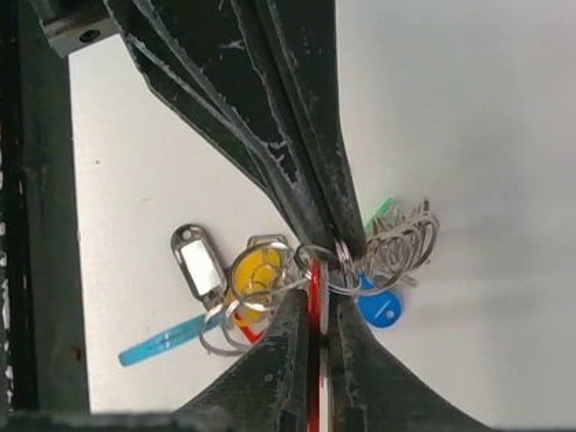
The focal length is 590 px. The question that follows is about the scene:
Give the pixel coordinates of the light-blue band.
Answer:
[162, 342]

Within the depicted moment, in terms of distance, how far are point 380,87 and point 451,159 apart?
0.206 feet

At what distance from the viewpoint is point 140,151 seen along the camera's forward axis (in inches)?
13.92

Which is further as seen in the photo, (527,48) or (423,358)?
(527,48)

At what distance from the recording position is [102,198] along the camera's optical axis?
34.8cm

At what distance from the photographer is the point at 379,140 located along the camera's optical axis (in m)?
0.36

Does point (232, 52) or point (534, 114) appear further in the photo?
point (534, 114)

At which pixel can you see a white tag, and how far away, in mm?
[199,268], 344 mm

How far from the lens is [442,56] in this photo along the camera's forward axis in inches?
14.47

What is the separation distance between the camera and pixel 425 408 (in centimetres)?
7.9

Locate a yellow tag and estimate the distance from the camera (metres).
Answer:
[258, 272], 0.343 metres

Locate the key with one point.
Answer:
[313,346]

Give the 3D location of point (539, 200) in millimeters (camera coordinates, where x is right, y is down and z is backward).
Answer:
(157, -9, -357)

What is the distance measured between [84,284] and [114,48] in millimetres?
141

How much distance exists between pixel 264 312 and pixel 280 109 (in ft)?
0.73

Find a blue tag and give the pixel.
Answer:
(377, 309)

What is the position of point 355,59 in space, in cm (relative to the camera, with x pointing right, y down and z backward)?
(4.3, -9.6, -36.6)

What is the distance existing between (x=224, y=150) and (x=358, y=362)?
90mm

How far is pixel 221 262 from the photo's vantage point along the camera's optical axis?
0.35m

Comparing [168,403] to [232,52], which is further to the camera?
[168,403]

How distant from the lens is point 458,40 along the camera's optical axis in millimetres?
369

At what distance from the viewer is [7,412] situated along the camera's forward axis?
0.33 meters
